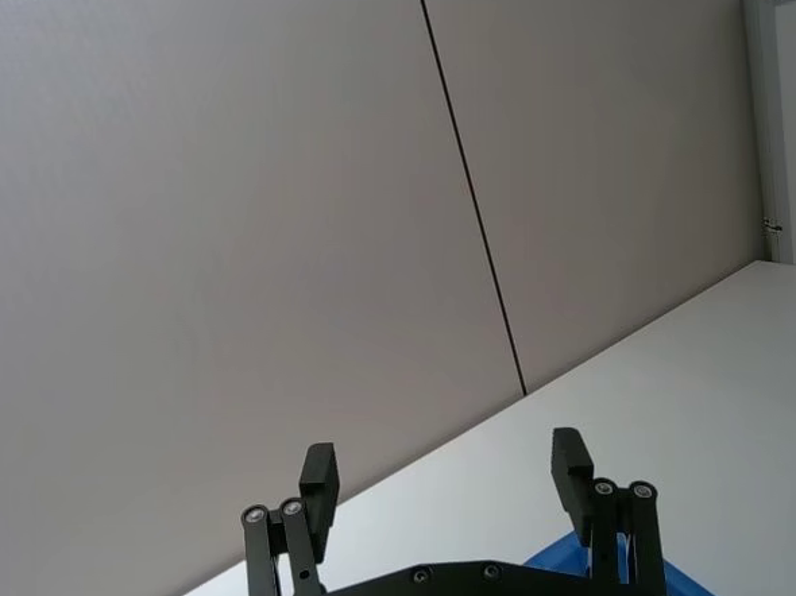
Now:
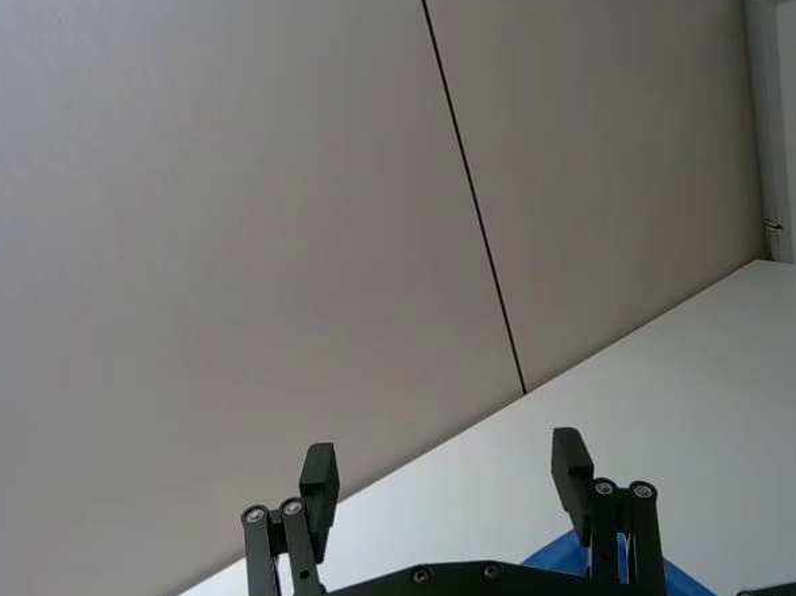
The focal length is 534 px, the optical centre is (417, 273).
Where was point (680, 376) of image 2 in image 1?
[680, 377]
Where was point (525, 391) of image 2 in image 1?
[525, 393]
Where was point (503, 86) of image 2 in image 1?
[503, 89]
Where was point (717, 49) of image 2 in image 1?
[716, 50]
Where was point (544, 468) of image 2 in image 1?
[544, 468]
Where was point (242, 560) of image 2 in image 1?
[242, 561]
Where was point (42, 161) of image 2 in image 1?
[44, 165]
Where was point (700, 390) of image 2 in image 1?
[701, 391]
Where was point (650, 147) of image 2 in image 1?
[650, 149]
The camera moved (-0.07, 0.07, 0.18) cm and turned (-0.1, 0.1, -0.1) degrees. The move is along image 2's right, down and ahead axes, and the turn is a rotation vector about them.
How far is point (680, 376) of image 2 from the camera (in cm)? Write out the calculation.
Same point in image 1: (680, 377)
Lens distortion: small
Corrected for the turn = (680, 377) rotated by (0.1, -0.1, 0.1) degrees = (679, 376)
Disparity in x = 679 - 680 = -1 px, too small to triangulate
Depth by eye ~ 56.1 cm
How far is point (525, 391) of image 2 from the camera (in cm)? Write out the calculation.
Same point in image 1: (525, 393)
Lens distortion: small
Corrected for the turn = (525, 393) rotated by (0.1, -0.1, 0.1) degrees = (524, 392)
Disparity in x = 524 - 525 = -1 px, too small to triangulate
Depth by eye ~ 62.2 cm
